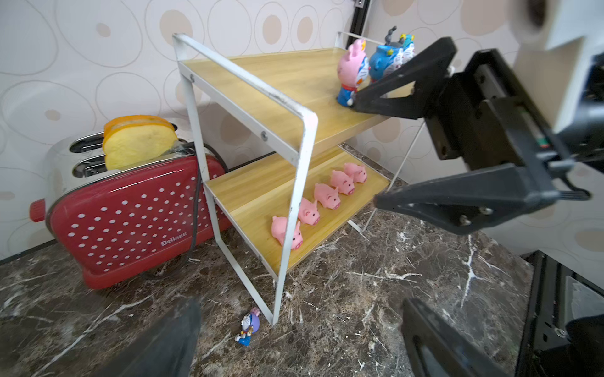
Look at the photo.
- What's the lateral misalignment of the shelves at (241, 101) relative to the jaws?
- 51 mm to the left
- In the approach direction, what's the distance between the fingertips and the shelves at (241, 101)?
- 136 mm
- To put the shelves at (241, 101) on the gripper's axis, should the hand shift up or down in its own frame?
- up
